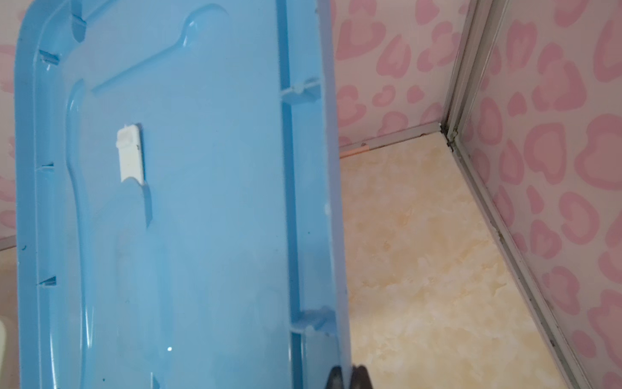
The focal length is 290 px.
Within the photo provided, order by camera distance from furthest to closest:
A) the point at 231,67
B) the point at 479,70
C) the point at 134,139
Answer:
the point at 479,70 > the point at 134,139 > the point at 231,67

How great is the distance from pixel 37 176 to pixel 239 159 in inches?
7.05

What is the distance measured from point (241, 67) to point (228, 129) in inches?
0.95

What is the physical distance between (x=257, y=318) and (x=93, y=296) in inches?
5.08

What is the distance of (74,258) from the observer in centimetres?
19.7

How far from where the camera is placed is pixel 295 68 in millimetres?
105

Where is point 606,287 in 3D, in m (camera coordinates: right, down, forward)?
(0.330, 0.096, 0.274)

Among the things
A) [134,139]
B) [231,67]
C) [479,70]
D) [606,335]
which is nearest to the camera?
[231,67]

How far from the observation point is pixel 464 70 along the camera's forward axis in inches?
16.92

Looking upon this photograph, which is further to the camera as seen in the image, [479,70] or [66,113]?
[479,70]

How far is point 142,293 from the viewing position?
15.7 cm

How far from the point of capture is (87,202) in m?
0.19

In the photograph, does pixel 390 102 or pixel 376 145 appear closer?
pixel 390 102

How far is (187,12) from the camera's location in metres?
0.15

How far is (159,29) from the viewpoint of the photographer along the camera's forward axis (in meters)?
0.16

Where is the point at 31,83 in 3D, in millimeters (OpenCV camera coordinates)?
(-183, -67, 222)

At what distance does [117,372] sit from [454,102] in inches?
20.66

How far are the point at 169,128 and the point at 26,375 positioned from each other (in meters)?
0.19

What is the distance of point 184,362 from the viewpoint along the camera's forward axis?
0.445 ft

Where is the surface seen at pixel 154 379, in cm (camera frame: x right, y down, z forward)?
(-7.6, 8.6, 14.6)

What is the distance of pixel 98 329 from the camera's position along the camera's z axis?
0.18 meters

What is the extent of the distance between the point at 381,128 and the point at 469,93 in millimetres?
153

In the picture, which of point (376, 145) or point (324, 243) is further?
point (376, 145)
